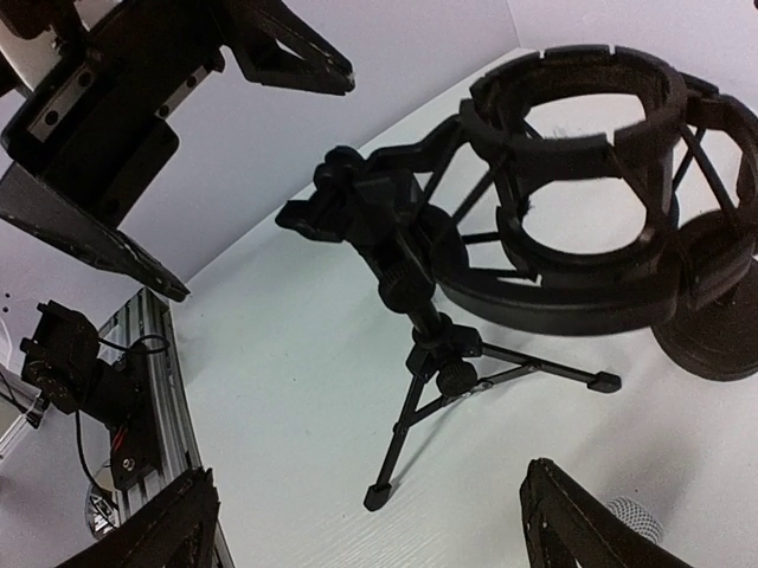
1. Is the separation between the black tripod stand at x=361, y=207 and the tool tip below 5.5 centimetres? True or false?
False
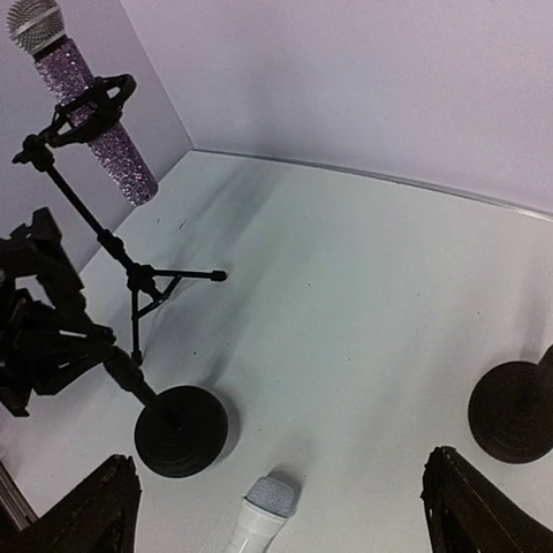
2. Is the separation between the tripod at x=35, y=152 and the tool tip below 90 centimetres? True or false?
True
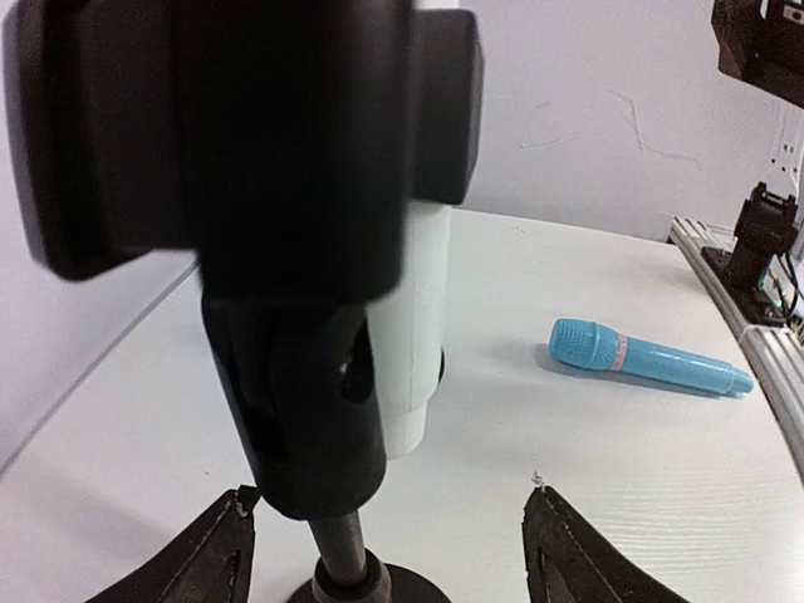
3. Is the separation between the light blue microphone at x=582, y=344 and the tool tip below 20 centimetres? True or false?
False
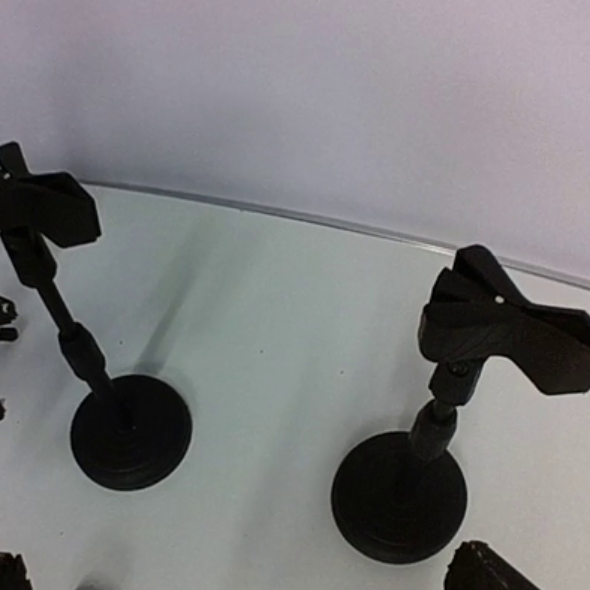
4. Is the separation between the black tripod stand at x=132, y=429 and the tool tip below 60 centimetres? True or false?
True
